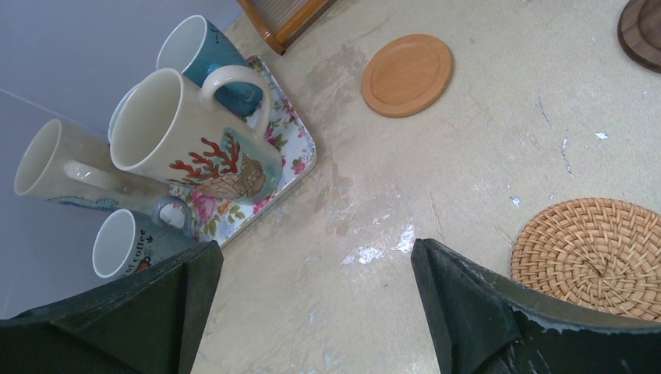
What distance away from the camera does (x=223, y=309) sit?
35.1 centimetres

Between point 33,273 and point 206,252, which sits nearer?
point 206,252

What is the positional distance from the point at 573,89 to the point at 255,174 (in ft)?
0.907

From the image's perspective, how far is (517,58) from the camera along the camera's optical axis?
0.277 metres

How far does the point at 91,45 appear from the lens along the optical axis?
49.9cm

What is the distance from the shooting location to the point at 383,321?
26.5 centimetres

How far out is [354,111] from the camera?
0.346 meters

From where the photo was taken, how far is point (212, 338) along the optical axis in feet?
1.137

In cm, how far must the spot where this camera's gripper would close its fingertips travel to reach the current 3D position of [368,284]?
14.7

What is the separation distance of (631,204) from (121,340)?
269 millimetres

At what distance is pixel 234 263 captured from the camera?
36.4 centimetres

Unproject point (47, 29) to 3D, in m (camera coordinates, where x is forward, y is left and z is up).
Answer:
(0.465, 0.403, 0.225)

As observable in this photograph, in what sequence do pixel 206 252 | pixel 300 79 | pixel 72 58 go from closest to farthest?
pixel 206 252 → pixel 300 79 → pixel 72 58

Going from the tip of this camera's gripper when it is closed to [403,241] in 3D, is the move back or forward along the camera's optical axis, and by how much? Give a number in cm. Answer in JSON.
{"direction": "forward", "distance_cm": 12.9}

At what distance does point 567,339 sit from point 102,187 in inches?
16.34

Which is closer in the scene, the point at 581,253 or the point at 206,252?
the point at 206,252

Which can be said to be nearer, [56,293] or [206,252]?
[206,252]

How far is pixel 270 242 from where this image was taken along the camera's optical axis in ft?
1.139

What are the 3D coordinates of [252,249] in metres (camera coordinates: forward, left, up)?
(0.357, 0.088, -0.063)

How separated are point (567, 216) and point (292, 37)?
14.24 inches

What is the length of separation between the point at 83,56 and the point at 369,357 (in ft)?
1.921

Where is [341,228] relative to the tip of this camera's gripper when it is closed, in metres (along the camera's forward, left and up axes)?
(0.163, -0.013, -0.011)

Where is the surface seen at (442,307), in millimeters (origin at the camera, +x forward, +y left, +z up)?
(116, -37, -41)

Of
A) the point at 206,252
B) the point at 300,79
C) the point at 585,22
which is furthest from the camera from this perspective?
the point at 300,79

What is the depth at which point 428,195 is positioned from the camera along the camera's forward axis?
279 millimetres

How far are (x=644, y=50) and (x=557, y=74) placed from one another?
0.162 ft

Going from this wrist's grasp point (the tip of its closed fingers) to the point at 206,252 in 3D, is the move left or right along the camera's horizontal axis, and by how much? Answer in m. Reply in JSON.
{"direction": "left", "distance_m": 0.043}
